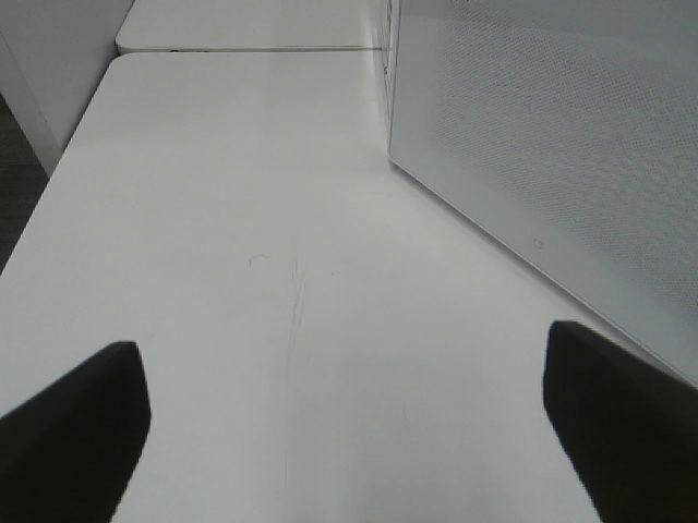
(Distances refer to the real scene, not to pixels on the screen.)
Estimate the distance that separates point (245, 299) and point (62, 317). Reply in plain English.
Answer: approx 5.8 in
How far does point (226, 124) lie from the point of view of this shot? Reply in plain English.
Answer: Its depth is about 24.3 in.
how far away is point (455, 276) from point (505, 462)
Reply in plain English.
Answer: The distance is about 6.2 in.
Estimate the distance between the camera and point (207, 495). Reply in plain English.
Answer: Approximately 13.7 in.
